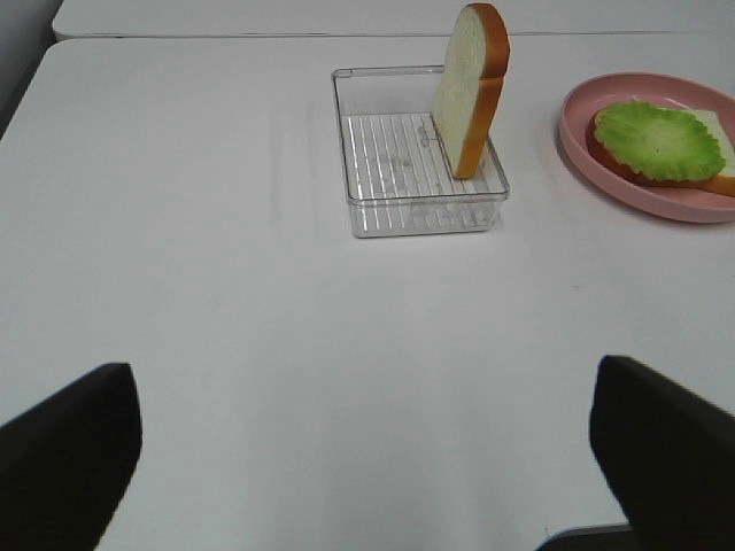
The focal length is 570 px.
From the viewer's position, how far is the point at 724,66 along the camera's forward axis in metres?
0.678

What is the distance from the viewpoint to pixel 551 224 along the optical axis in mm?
497

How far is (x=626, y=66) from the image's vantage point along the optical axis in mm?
673

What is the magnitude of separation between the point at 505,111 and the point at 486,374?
12.63 inches

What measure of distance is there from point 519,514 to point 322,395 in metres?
0.141

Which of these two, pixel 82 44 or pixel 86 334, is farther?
pixel 82 44

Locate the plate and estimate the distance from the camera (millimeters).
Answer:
[578,141], 562 millimeters

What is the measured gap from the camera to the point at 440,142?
57.0cm

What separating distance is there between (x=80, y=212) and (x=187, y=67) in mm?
236

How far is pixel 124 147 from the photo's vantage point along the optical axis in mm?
548

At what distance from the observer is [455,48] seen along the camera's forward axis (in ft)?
1.675

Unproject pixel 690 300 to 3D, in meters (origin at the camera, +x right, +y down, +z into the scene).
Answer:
(0.254, 0.039, 0.447)

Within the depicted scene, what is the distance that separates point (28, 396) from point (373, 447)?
0.755 ft

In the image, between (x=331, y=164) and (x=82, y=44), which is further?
(x=82, y=44)

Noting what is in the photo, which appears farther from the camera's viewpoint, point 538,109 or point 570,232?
point 538,109

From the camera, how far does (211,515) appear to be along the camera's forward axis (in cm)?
33.2

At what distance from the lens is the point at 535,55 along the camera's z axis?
683 millimetres

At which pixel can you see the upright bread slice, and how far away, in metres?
(473,86), 0.471 metres

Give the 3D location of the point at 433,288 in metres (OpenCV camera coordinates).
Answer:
(0.054, 0.030, 0.446)
